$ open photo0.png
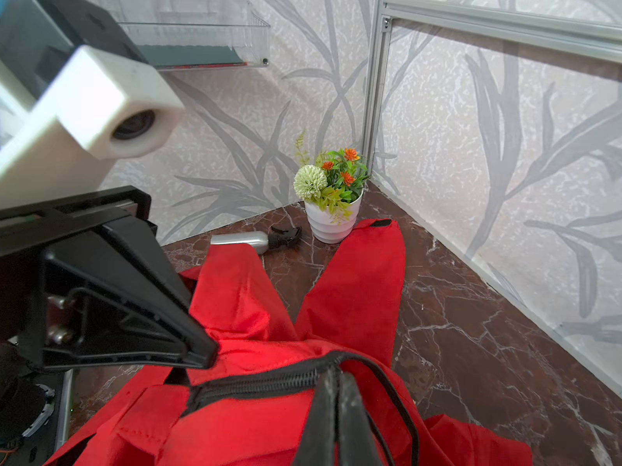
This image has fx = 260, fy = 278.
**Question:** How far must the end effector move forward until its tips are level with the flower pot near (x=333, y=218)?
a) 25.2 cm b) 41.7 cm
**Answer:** b) 41.7 cm

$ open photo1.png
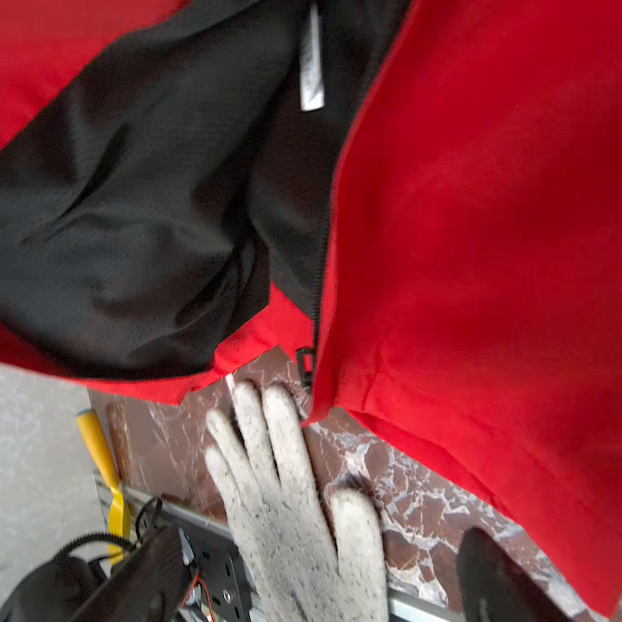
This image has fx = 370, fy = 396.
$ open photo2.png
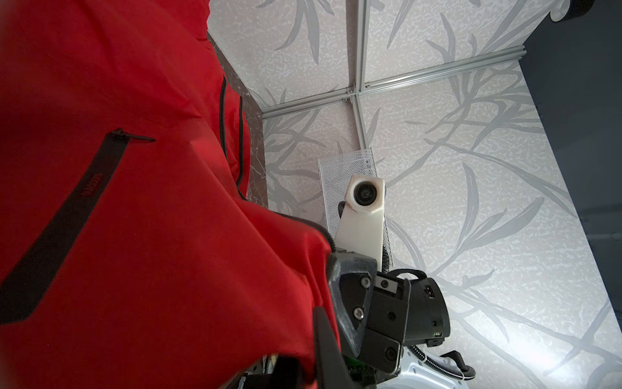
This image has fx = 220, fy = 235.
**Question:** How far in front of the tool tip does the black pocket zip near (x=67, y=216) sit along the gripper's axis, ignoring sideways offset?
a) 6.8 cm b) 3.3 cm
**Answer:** a) 6.8 cm

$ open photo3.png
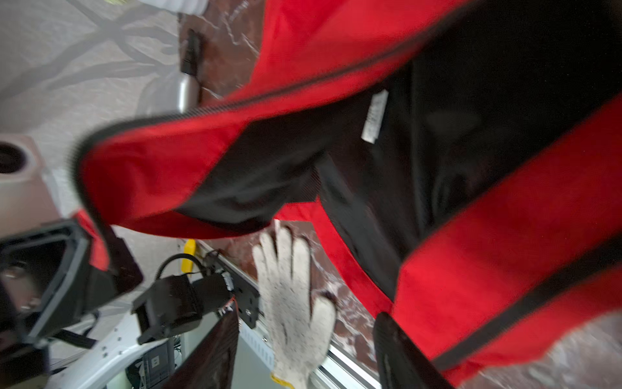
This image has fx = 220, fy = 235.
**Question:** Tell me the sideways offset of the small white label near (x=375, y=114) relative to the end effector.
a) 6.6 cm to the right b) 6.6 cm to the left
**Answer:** a) 6.6 cm to the right

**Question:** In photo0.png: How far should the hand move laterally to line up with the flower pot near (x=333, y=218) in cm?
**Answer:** 0.6 cm to the right

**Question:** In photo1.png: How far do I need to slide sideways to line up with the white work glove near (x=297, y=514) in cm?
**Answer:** 0.9 cm to the left

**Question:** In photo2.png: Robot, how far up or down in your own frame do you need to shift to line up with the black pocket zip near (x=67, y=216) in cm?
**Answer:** 0.8 cm up

